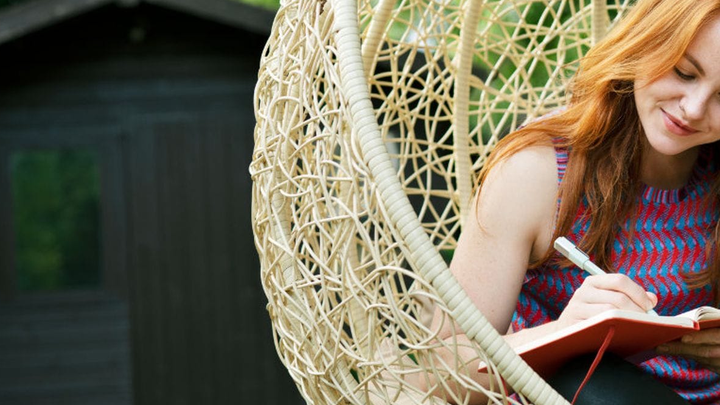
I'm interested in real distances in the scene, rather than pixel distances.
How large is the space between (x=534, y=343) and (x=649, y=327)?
14cm

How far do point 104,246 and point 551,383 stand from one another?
4882mm

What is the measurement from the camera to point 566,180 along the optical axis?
162cm

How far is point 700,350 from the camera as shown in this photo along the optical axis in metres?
1.48

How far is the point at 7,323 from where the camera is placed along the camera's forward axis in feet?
19.6

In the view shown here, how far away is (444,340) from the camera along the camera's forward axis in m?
1.30

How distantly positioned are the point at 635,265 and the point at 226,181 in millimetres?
4477

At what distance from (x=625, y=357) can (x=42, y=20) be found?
15.7 feet

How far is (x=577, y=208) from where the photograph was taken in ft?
5.34

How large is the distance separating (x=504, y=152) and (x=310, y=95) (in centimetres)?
35

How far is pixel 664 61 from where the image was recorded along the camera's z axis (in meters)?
1.48

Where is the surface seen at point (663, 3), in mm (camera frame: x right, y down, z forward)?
(432, -283, 1518)

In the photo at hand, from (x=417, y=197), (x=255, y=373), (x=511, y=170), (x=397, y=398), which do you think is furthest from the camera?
(x=255, y=373)

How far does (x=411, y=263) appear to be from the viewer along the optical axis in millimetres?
1274

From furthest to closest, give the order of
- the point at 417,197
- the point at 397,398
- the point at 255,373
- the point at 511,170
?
the point at 255,373 > the point at 417,197 > the point at 511,170 > the point at 397,398

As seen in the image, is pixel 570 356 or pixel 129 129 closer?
pixel 570 356

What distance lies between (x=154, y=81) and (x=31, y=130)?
711 mm

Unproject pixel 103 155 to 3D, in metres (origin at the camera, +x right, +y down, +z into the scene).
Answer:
(-1.39, -0.25, 5.99)

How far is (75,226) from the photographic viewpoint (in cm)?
603

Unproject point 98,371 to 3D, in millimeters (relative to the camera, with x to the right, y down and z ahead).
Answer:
(-1419, 917, 5996)

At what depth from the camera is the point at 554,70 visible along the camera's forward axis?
241 centimetres

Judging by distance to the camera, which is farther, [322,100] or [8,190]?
[8,190]

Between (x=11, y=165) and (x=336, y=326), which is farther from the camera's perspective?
(x=11, y=165)
